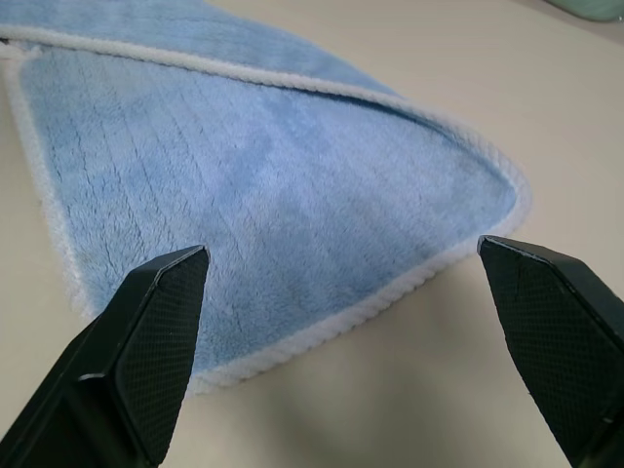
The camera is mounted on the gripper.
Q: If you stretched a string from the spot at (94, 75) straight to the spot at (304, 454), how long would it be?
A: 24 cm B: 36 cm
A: A
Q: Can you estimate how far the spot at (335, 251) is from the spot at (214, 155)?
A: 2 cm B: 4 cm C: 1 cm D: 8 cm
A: D
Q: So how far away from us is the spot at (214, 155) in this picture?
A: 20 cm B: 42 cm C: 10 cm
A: A
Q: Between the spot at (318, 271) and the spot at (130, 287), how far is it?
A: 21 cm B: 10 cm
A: B
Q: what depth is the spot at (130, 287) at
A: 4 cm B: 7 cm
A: B
